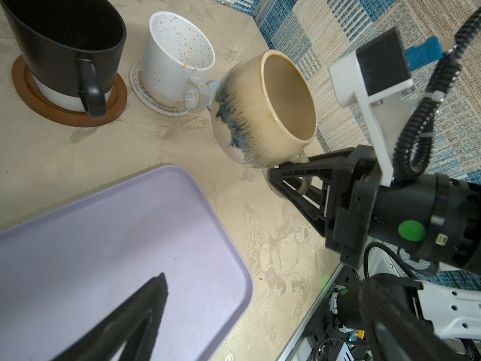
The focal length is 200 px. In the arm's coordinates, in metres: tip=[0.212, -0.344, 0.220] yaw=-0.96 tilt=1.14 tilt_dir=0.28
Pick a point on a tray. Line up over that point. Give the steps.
Tray: pixel (66, 266)
Where the gripper would land: (157, 304)
Error right in the picture: about -0.093 m
Error up in the picture: about 0.030 m
Picture right, in the arm's axes = (cos(yaw), sin(yaw)) = (cos(-0.96), sin(-0.96)) = (0.574, -0.819)
Picture up, in the arm's axes = (-sin(yaw), cos(yaw)) = (0.819, 0.574)
Move = error right * picture right + error up * picture up = -0.093 * (0.574, -0.819) + 0.030 * (0.819, 0.574) = (-0.029, 0.093) m
Goal = tip + move = (0.212, -0.344) + (-0.029, 0.093) = (0.183, -0.251) m
Distance to move = sqrt((-0.029)^2 + 0.093^2) = 0.097 m
Lined up already (within 0.02 m)? 0.097 >= 0.02, so no
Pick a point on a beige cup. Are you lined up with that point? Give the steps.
Beige cup: pixel (262, 104)
Where the gripper would land: (157, 304)
Error right in the picture: about 0.001 m
Error up in the picture: about 0.120 m
Picture right, in the arm's axes = (cos(yaw), sin(yaw)) = (cos(-0.96), sin(-0.96)) = (0.574, -0.819)
Picture up, in the arm's axes = (-sin(yaw), cos(yaw)) = (0.819, 0.574)
Move = error right * picture right + error up * picture up = 0.001 * (0.574, -0.819) + 0.120 * (0.819, 0.574) = (0.099, 0.068) m
Goal = tip + move = (0.212, -0.344) + (0.099, 0.068) = (0.311, -0.276) m
Distance to move = sqrt(0.099^2 + 0.068^2) = 0.120 m
Lined up (within 0.02 m)? 0.120 >= 0.02, so no
